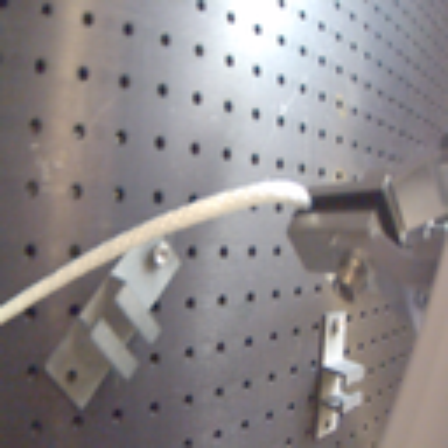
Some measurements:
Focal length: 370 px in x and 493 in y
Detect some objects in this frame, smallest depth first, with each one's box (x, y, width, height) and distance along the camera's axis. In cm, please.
1. silver metal bracket: [46, 242, 132, 168]; 19.0 cm
2. silver metal bracket: [315, 312, 49, 126]; 29.8 cm

